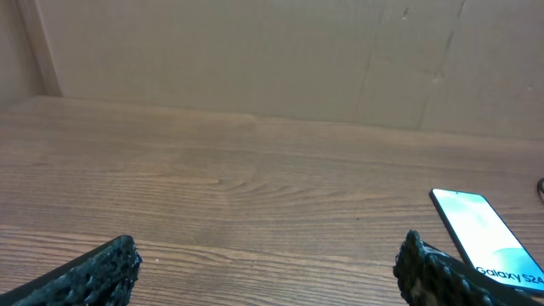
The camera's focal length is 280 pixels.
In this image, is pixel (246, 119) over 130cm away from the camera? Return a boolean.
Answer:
false
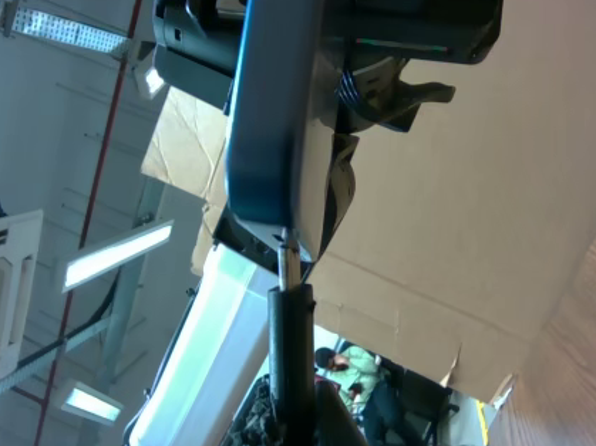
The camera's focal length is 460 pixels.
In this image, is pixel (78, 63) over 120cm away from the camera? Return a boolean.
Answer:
true
